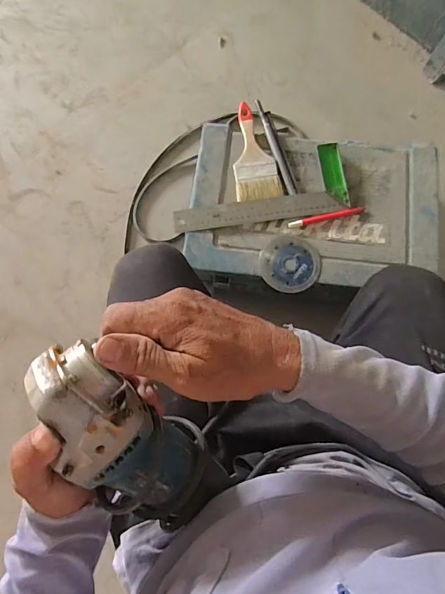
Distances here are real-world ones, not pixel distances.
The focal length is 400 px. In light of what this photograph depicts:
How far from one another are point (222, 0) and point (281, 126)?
1.180 ft

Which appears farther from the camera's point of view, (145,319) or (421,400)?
(421,400)

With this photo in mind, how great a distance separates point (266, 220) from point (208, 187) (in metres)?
0.118

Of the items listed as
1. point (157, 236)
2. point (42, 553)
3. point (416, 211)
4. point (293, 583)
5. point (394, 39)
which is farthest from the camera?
point (394, 39)

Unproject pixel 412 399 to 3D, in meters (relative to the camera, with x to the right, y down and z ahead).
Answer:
(0.132, 0.072, 0.277)

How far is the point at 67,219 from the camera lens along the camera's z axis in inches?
31.91

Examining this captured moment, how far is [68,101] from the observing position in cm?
88.0

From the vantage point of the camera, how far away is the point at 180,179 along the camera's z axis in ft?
2.724

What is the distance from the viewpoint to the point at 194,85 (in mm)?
872

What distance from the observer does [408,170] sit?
696mm

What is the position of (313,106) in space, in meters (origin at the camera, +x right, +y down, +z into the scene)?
(0.203, -0.426, 0.887)

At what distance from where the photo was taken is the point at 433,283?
1.819 ft

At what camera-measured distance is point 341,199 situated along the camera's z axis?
682mm

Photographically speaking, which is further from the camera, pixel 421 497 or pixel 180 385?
pixel 421 497

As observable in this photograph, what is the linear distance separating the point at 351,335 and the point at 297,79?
0.643 m

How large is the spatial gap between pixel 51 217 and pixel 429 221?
714 millimetres

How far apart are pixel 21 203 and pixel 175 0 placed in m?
0.603

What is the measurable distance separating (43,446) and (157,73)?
0.885m

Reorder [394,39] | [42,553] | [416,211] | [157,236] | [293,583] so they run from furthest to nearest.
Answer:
[394,39], [157,236], [416,211], [42,553], [293,583]

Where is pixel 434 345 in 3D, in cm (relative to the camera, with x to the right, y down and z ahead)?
(26.2, 5.9, 49.1)

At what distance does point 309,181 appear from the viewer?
2.304ft

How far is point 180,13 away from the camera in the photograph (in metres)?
0.927

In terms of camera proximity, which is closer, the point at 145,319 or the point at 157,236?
the point at 145,319
